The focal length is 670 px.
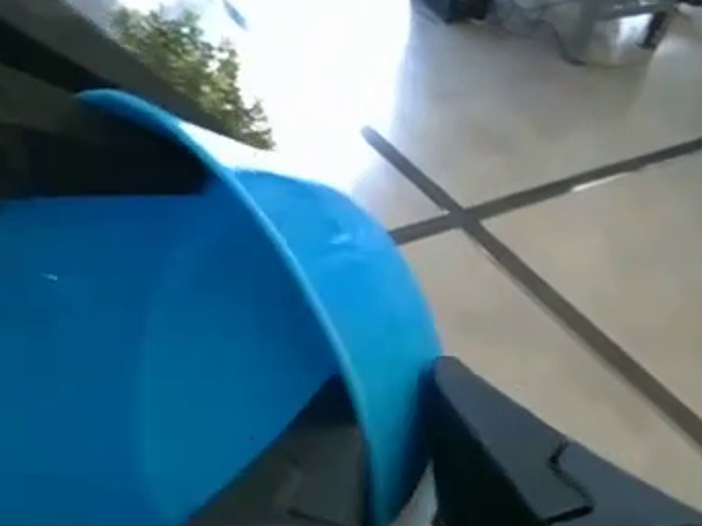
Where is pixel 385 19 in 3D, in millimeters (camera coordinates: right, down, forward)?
(171, -1196, 3309)

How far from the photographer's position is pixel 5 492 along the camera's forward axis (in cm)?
15.0

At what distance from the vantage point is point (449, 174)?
2306 mm

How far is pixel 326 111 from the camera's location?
256.0cm

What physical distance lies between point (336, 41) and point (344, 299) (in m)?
3.13

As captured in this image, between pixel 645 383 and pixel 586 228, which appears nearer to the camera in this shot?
pixel 645 383

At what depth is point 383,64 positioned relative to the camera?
2921 millimetres

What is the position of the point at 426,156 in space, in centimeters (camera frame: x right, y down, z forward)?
(26.9, -37.7, 238.4)

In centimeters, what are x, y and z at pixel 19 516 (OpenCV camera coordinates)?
(-7.6, 5.8, 14.9)

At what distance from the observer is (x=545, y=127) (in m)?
2.62

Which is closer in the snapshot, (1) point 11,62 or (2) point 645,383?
(1) point 11,62

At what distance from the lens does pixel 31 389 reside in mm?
153

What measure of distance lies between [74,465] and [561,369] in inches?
65.12

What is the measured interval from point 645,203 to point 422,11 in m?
1.71

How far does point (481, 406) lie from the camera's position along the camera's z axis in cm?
8.5

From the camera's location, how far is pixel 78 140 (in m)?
0.12

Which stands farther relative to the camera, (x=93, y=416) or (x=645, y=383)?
(x=645, y=383)

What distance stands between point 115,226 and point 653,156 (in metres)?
2.71

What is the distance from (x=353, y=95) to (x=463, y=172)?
0.63 metres

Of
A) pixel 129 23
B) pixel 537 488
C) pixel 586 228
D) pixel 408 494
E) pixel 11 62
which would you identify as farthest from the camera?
pixel 586 228

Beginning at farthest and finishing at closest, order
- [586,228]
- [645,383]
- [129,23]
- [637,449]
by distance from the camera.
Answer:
[586,228]
[645,383]
[637,449]
[129,23]

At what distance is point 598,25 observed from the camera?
11.497ft

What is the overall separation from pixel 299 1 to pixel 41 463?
138.16 inches
